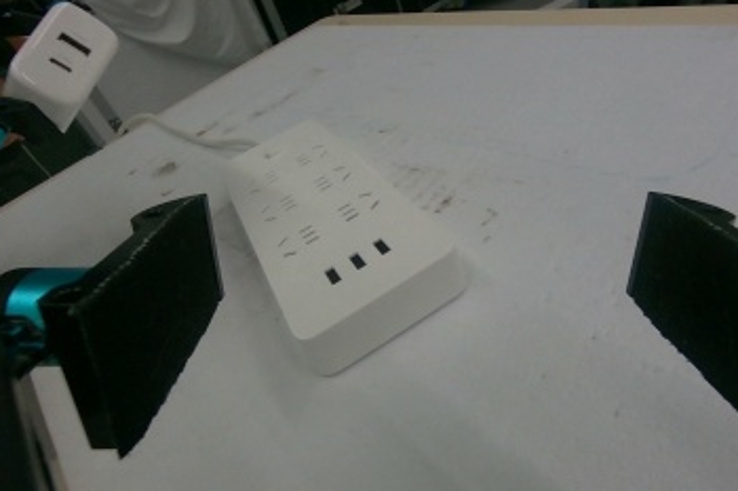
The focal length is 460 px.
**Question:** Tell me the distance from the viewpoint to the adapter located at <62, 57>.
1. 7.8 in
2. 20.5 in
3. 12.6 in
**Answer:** 1. 7.8 in

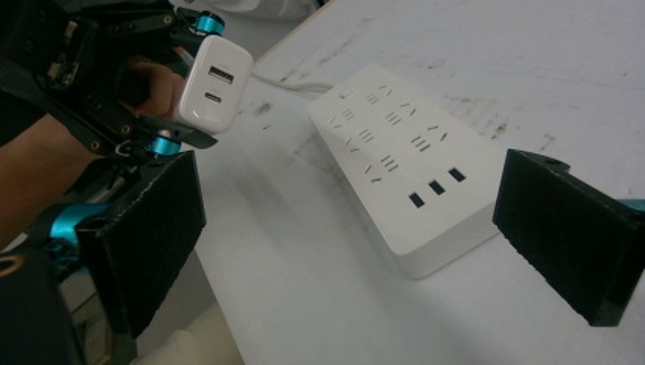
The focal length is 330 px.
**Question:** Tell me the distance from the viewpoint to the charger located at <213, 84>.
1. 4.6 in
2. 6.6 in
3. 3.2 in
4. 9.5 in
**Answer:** 2. 6.6 in

